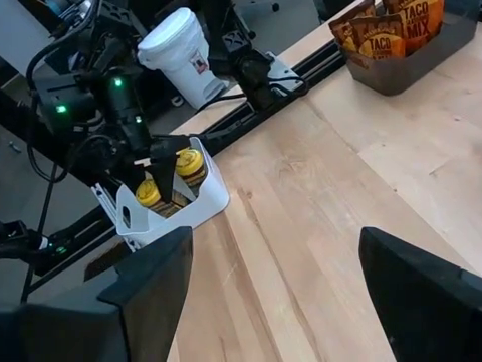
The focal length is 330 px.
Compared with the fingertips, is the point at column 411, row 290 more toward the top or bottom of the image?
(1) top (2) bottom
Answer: 2
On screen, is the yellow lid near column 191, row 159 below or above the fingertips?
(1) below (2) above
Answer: 2
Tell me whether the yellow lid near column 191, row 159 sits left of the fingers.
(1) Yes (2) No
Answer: 1
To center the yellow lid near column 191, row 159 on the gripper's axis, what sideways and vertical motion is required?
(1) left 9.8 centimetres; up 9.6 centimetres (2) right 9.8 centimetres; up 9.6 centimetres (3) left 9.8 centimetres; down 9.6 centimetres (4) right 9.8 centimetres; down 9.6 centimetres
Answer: 3
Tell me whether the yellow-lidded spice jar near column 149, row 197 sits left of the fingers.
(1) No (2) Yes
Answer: 2
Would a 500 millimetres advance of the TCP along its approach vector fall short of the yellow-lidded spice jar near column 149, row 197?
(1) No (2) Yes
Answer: 1
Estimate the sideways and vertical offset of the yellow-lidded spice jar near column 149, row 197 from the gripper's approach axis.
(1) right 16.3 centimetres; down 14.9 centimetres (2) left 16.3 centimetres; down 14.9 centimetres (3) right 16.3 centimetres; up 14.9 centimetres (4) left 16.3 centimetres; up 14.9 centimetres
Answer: 2
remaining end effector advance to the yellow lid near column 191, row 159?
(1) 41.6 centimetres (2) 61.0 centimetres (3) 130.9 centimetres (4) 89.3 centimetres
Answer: 1
